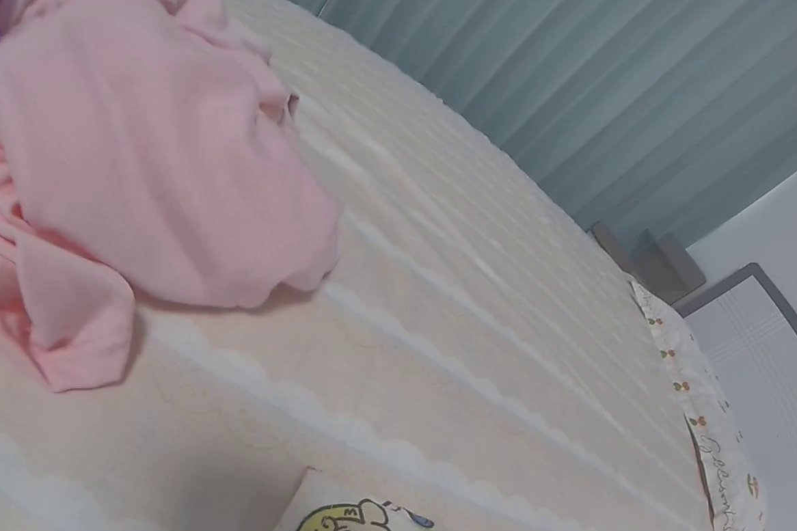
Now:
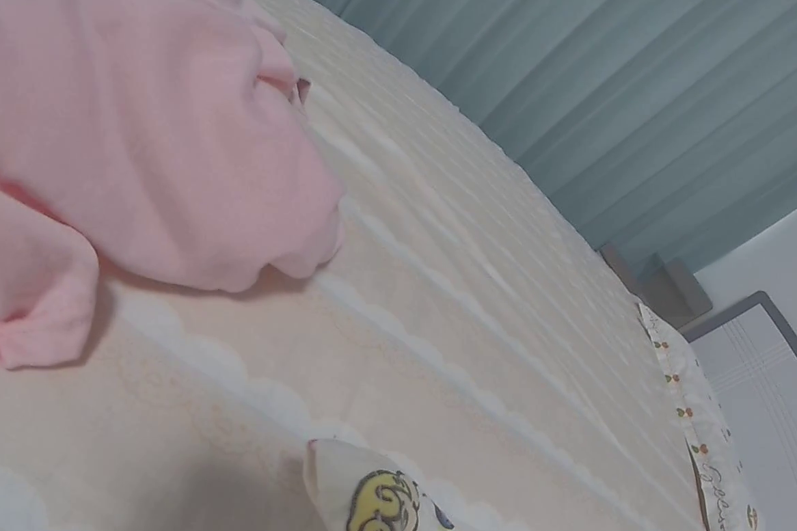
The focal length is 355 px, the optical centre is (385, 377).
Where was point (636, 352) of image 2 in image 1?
[630, 331]
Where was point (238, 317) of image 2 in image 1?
[254, 329]
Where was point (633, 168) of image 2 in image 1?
[621, 147]
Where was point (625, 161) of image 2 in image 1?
[611, 141]
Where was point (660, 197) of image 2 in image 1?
[649, 175]
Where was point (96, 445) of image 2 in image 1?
[145, 451]
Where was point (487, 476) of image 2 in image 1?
[485, 457]
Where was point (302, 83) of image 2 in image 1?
[292, 99]
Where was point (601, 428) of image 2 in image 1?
[595, 407]
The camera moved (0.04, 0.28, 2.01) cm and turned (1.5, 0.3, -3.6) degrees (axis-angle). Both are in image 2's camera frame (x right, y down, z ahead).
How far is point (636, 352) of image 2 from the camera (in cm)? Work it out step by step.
Match in image 1: (630, 331)
Lens distortion: too large to triangulate
Depth ≈ 64.1 cm
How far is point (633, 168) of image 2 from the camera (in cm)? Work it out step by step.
Match in image 1: (621, 147)
Lens distortion: too large to triangulate
Depth ≈ 98.1 cm
